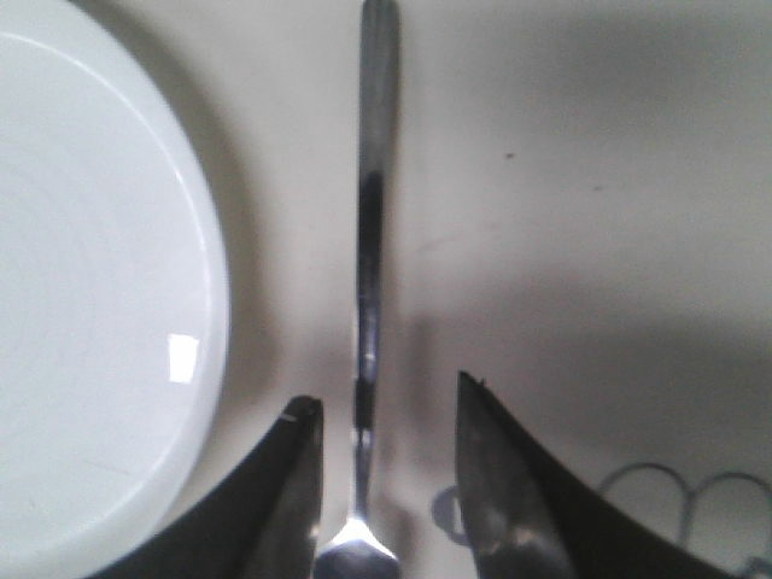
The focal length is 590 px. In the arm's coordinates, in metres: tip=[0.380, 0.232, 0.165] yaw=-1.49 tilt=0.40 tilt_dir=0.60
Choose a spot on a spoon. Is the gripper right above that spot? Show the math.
Spoon: at (355, 555)
Spot straight below the gripper: (432, 388)
Offset right in the image: about -0.019 m
Offset up in the image: about -0.041 m
Image right, in the arm's axes = (cos(yaw), sin(yaw)) = (cos(-1.49), sin(-1.49)) = (0.081, -0.997)
Image up, in the arm's axes = (-sin(yaw), cos(yaw)) = (0.997, 0.081)
Move = offset right * image right + offset up * image up = -0.019 * (0.081, -0.997) + (-0.041) * (0.997, 0.081) = (-0.042, 0.016) m
New position = tip + move = (0.380, 0.232) + (-0.042, 0.016) = (0.338, 0.248) m
Length of the move = sqrt((-0.042)^2 + 0.016^2) = 0.045 m
Lined up (within 0.02 m)? 0.045 >= 0.02, so no
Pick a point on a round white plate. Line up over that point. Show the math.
Round white plate: at (113, 286)
Spot straight below the gripper: (432, 388)
Offset right in the image: about -0.089 m
Offset up in the image: about 0.030 m
Image right, in the arm's axes = (cos(yaw), sin(yaw)) = (cos(-1.49), sin(-1.49)) = (0.081, -0.997)
Image up, in the arm's axes = (-sin(yaw), cos(yaw)) = (0.997, 0.081)
Move = offset right * image right + offset up * image up = -0.089 * (0.081, -0.997) + 0.030 * (0.997, 0.081) = (0.023, 0.091) m
New position = tip + move = (0.380, 0.232) + (0.023, 0.091) = (0.403, 0.323) m
Length of the move = sqrt(0.023^2 + 0.091^2) = 0.094 m
Lined up to begin with (within 0.02 m)? 0.094 >= 0.02, so no
